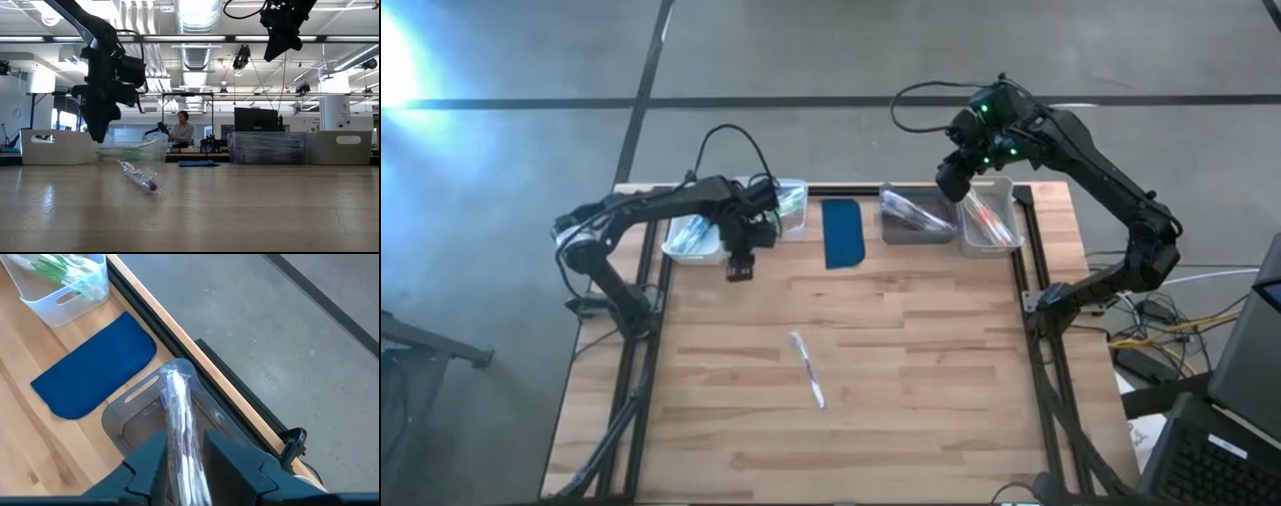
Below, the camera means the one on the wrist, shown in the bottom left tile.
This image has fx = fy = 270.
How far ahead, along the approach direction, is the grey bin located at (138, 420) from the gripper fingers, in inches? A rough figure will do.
10 inches

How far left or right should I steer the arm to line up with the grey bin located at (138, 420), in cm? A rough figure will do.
left: 5 centimeters

